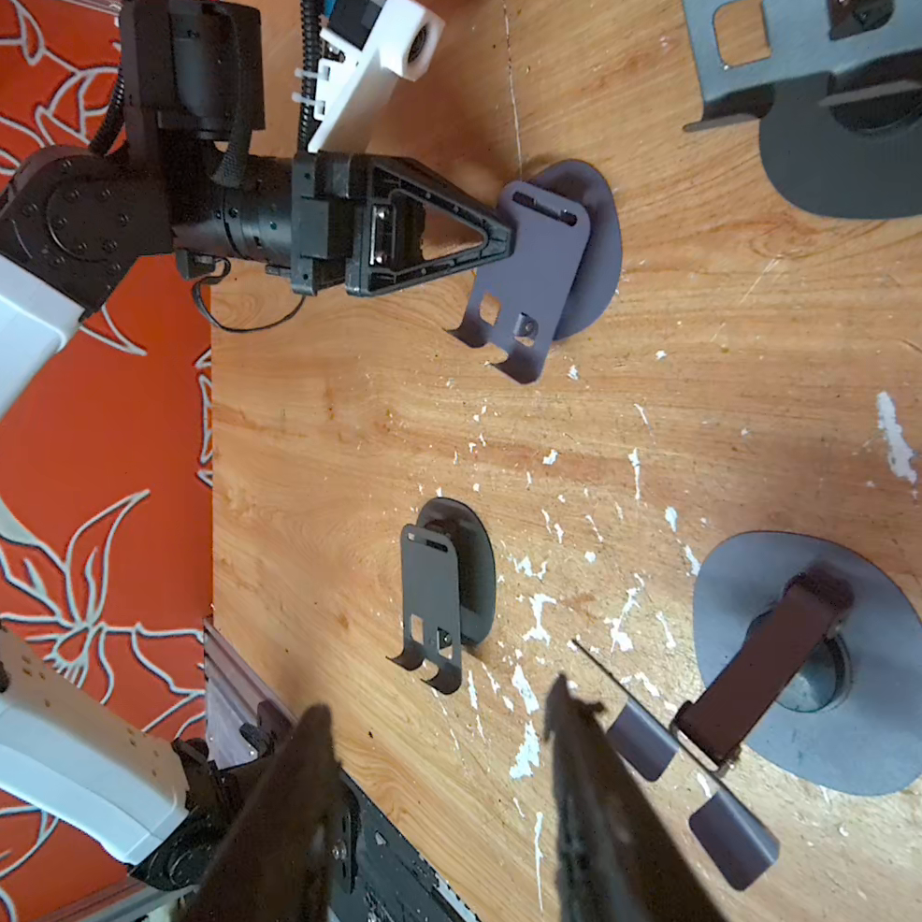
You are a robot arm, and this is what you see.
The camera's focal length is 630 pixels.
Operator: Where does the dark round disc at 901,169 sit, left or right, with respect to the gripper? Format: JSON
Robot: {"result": "right"}
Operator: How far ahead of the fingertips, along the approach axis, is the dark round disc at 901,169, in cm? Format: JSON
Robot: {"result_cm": 14.9}
